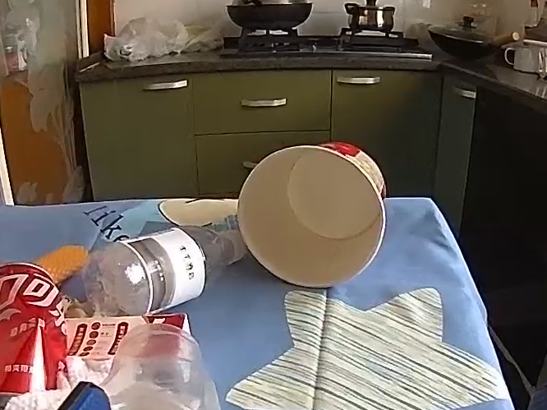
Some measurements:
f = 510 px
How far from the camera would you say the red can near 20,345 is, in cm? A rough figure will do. That's 27 centimetres.
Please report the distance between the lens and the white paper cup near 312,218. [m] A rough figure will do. 0.47 metres from the camera.
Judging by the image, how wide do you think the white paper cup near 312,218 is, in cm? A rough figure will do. 14 centimetres
